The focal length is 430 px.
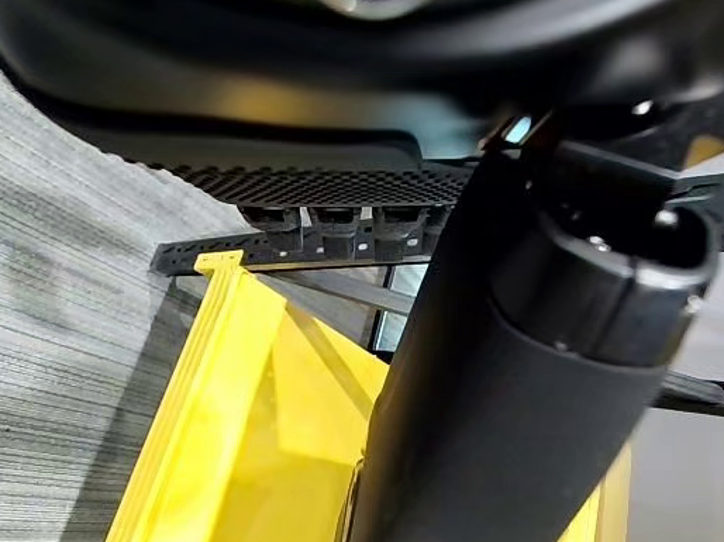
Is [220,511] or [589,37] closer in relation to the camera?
[589,37]

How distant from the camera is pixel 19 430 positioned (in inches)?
19.68

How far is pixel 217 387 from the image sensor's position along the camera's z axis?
1.661 ft

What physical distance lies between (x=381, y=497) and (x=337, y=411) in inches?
24.02

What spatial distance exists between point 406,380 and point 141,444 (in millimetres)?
660

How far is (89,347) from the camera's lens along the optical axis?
1.842 feet

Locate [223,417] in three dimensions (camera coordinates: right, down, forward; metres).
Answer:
(-0.167, 0.176, 0.510)

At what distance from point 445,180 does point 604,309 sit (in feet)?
0.160

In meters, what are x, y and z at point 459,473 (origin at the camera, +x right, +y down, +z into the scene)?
(0.018, 0.037, 0.077)

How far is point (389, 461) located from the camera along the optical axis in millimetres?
88

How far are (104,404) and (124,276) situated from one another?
0.572 feet

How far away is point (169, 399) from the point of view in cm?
49.3

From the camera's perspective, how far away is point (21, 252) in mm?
511

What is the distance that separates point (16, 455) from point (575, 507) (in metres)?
0.636

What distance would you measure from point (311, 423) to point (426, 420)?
59.2 centimetres

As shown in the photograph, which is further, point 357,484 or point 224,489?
point 224,489

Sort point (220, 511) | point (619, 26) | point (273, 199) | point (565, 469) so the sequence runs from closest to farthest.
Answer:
point (619, 26) < point (565, 469) < point (273, 199) < point (220, 511)

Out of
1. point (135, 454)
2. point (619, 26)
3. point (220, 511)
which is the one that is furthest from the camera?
point (135, 454)

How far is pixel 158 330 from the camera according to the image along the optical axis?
635 mm

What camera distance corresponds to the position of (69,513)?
0.536 meters

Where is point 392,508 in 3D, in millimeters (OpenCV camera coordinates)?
(7, 51, 90)

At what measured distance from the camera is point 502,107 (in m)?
0.053

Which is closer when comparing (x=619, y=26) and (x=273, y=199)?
(x=619, y=26)
